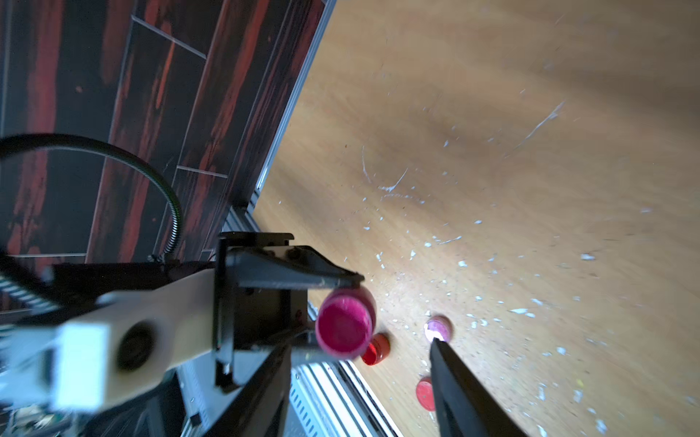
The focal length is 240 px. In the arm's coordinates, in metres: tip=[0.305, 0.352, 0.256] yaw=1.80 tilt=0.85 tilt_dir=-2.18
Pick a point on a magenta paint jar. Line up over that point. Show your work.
Magenta paint jar: at (346, 321)
Going straight down, the gripper lands at: (482, 287)
Offset right in the image ≈ -0.025 m
Offset up in the image ≈ 0.003 m
Image right, in the arm's axes = (cos(yaw), sin(yaw)) = (cos(1.80), sin(1.80)) = (-0.227, 0.974)
Image up, in the arm's axes = (-sin(yaw), cos(yaw)) = (-0.974, -0.227)
Move = offset right × image right + offset up × image up = -0.025 × (-0.227, 0.974) + 0.003 × (-0.974, -0.227) = (0.003, -0.025) m
New position = tip + move = (0.305, 0.352) + (0.003, -0.025) = (0.308, 0.327) m
Length of the move = √(0.003² + (-0.025)²) = 0.025 m
Lined up before moving (within 0.02 m)? 0.025 ≥ 0.02, so no
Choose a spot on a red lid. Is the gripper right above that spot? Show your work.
Red lid: at (424, 389)
Going straight down, the gripper lands at: (482, 287)
Offset right in the image ≈ -0.074 m
Offset up in the image ≈ -0.127 m
Image right, in the arm's axes = (cos(yaw), sin(yaw)) = (cos(1.80), sin(1.80)) = (-0.227, 0.974)
Image up, in the arm's axes = (-sin(yaw), cos(yaw)) = (-0.974, -0.227)
Move = offset right × image right + offset up × image up = -0.074 × (-0.227, 0.974) + (-0.127) × (-0.974, -0.227) = (0.140, -0.043) m
New position = tip + move = (0.305, 0.352) + (0.140, -0.043) = (0.445, 0.309) m
Length of the move = √(0.140² + (-0.043)²) = 0.146 m
Lined up (within 0.02 m)? 0.146 ≥ 0.02, so no
